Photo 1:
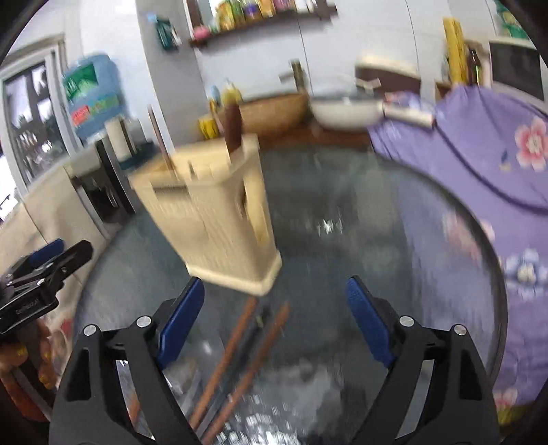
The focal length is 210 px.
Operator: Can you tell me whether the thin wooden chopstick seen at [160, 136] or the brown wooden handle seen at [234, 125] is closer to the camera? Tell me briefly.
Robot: the brown wooden handle
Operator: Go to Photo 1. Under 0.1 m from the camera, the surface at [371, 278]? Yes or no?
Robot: No.
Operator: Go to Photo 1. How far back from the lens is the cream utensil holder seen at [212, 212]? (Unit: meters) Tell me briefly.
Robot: About 0.170 m from the camera.
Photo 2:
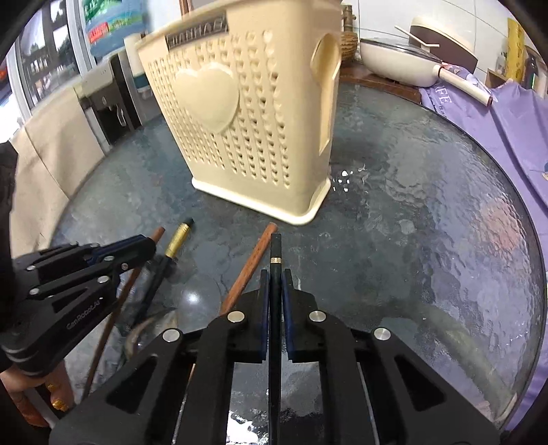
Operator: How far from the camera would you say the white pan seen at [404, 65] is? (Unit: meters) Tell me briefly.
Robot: About 0.377 m.
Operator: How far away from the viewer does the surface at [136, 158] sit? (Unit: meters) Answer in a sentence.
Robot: Its depth is about 0.286 m.
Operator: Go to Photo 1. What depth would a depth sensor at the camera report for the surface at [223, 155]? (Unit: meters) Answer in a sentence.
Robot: The camera is 0.212 m from the surface at [223, 155].
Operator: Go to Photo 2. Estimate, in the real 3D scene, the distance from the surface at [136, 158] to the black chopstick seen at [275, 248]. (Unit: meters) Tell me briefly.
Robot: Best guess: 0.301 m.
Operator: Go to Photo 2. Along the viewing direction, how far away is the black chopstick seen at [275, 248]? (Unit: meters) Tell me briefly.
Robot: Approximately 0.136 m.
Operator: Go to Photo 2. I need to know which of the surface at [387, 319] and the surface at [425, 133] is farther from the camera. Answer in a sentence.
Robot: The surface at [425, 133] lies farther out.
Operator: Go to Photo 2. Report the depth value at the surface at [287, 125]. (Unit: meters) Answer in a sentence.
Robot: It's about 0.102 m away.
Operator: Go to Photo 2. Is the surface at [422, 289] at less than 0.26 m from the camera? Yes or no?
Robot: Yes.
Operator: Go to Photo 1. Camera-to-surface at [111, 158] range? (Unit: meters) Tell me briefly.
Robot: 0.639 m.
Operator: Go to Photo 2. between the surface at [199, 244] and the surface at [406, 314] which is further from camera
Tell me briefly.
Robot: Looks like the surface at [199, 244].
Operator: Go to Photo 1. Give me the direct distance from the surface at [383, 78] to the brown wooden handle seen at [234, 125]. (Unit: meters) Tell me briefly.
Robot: Roughly 0.795 m in a straight line.
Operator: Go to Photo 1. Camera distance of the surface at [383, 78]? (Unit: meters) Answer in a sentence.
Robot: I'd estimate 0.597 m.
